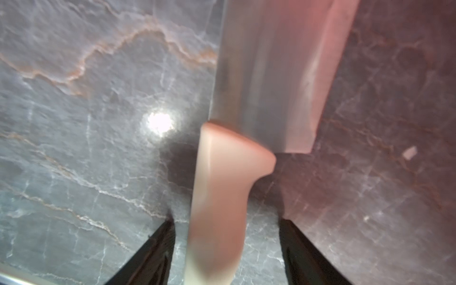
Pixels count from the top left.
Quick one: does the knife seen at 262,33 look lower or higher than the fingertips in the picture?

higher

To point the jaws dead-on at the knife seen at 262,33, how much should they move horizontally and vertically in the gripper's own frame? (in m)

right by 0.014 meters, up by 0.095 meters

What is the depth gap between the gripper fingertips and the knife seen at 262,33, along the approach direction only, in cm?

1.1 centimeters

